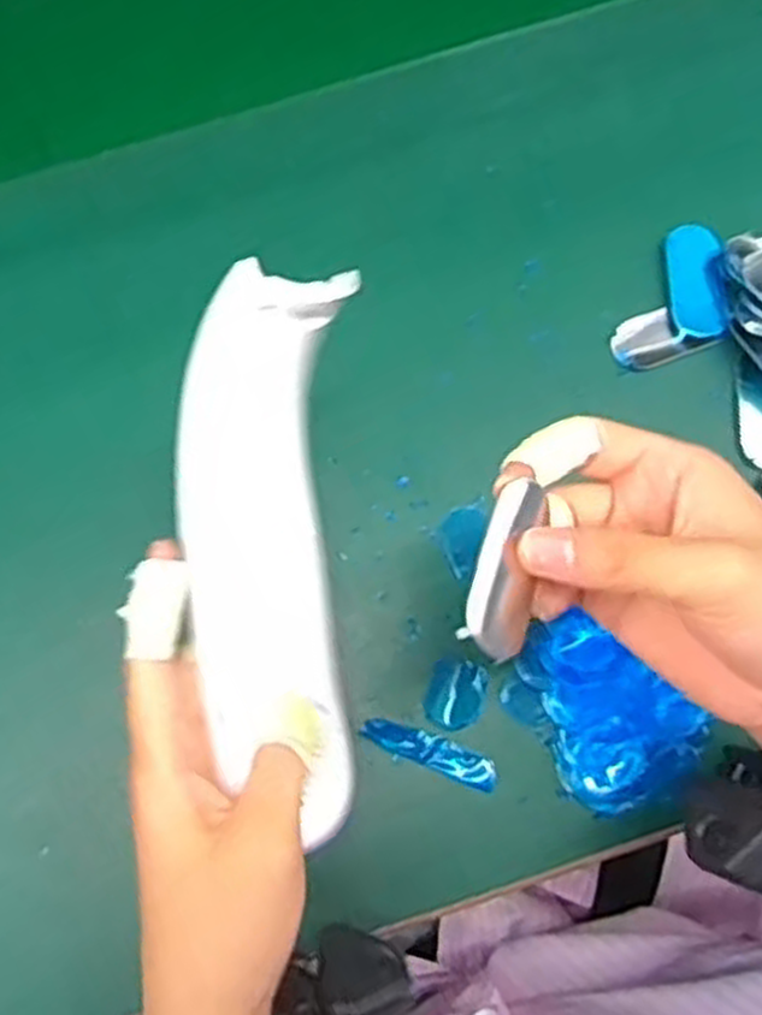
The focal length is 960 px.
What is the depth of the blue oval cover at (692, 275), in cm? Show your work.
Opposite edges: (691, 223), (700, 341)
Physical size ~ 5.6 cm
Size in pixels = sqrt((700 - 691)**2 + (341 - 223)**2) = 118 px
Distance = focal length * physical size / size in pixels = 960 * 5.6 / 118 = 45.6 cm
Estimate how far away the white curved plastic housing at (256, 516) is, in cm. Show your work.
Opposite edges: (312, 280), (304, 850)
Physical size ~ 20.2 cm
Size in pixels = sqrt((312 - 304)**2 + (850 - 280)**2) = 570 px
Distance = focal length * physical size / size in pixels = 960 * 20.2 / 570 = 34.0 cm
